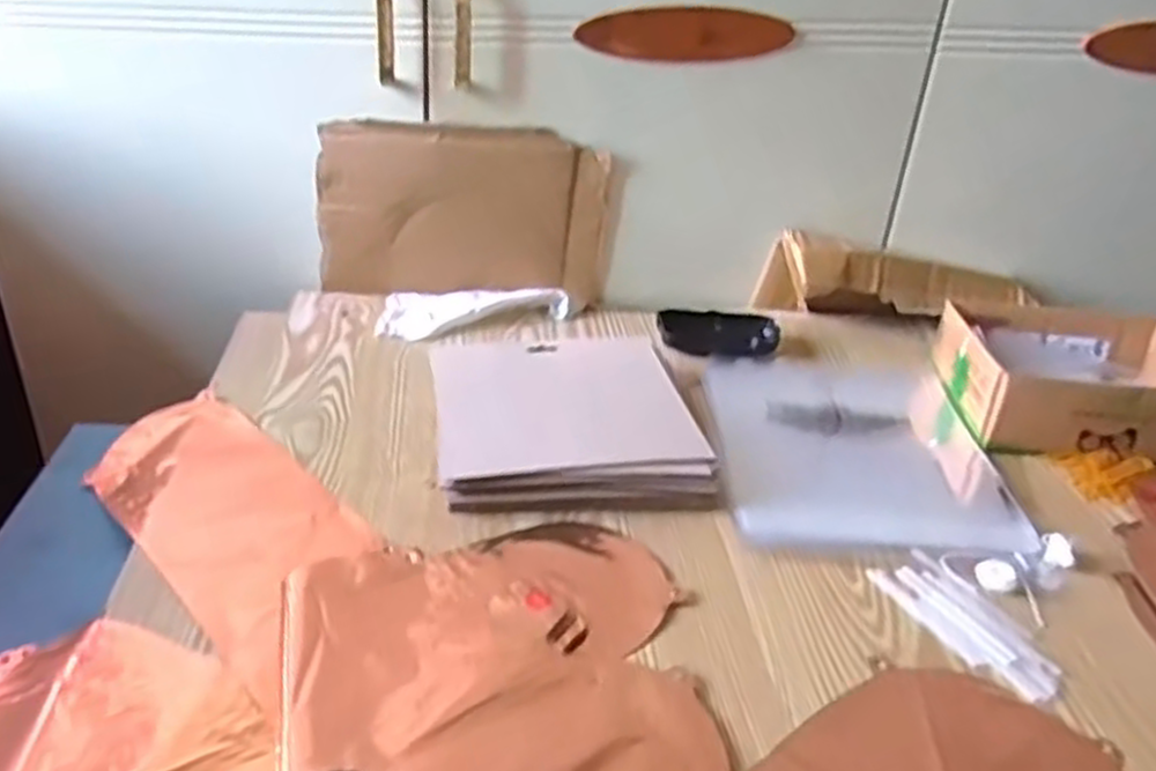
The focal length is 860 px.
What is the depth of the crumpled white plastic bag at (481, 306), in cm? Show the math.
Edge pixels: (377, 318), (571, 311)
Real size ≈ 18.5 cm
Size in pixels = √((571 - 377)² + (318 - 311)²) = 194 px
Distance = focal length × real size / size in pixels = 860 × 18.5 / 194 = 82.0 cm
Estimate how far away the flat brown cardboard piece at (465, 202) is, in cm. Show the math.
Edge pixels: (316, 202), (614, 222)
Real size ≈ 28.7 cm
Size in pixels = √((614 - 316)² + (222 - 202)²) = 299 px
Distance = focal length × real size / size in pixels = 860 × 28.7 / 299 = 82.5 cm
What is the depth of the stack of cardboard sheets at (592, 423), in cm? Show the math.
Edge pixels: (437, 463), (717, 456)
Real size ≈ 21.8 cm
Size in pixels = √((717 - 437)² + (463 - 456)²) = 280 px
Distance = focal length × real size / size in pixels = 860 × 21.8 / 280 = 67.0 cm
